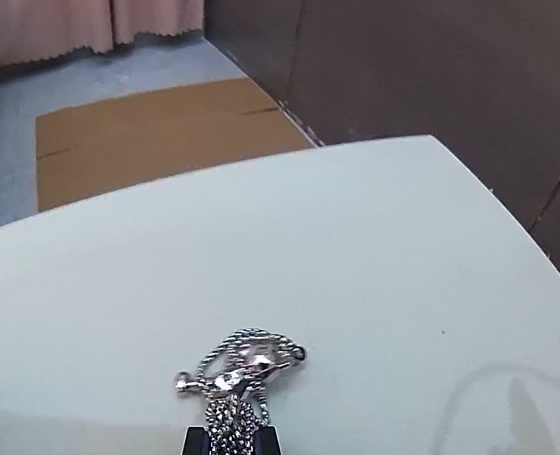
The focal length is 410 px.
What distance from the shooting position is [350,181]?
218 millimetres

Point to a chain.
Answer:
(235, 403)

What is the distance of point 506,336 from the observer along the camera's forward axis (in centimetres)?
16.3

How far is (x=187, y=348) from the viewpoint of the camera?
137mm

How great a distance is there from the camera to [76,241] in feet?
0.542

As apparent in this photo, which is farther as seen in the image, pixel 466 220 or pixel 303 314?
pixel 466 220

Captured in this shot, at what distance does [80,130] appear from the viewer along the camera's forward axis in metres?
1.002

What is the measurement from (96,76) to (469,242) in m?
1.374

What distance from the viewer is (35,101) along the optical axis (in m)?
1.120

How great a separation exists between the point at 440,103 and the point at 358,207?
22.36 inches

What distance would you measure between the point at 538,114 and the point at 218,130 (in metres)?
0.758

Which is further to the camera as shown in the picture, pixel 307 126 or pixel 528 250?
pixel 307 126

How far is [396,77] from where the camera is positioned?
0.746 m

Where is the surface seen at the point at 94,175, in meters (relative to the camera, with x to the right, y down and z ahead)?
(-0.411, -0.136, 0.873)

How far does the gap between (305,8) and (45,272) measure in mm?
985

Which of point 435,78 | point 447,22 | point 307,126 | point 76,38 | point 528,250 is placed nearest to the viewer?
point 528,250

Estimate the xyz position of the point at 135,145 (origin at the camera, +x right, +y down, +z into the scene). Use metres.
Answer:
(-0.343, -0.214, 0.963)

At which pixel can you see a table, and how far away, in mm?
(359,242), 186 mm

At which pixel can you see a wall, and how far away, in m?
(459, 35), 0.585 m

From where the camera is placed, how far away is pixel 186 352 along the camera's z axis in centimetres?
13.7
